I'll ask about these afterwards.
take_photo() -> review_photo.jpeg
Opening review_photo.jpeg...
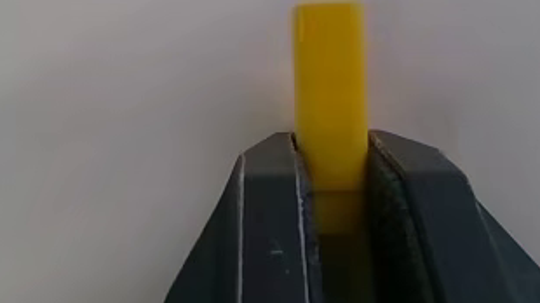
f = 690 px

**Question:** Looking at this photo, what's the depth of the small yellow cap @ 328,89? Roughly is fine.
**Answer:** ~0.09 metres

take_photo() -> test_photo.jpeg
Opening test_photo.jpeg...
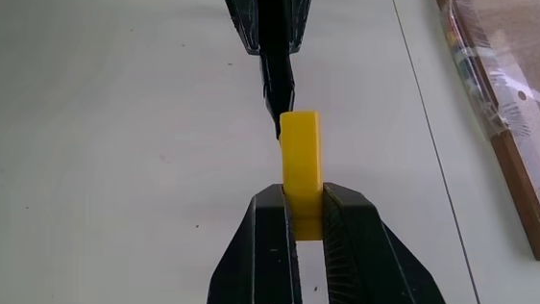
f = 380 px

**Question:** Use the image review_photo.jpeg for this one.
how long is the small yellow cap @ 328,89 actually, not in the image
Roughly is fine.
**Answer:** ~0.03 metres

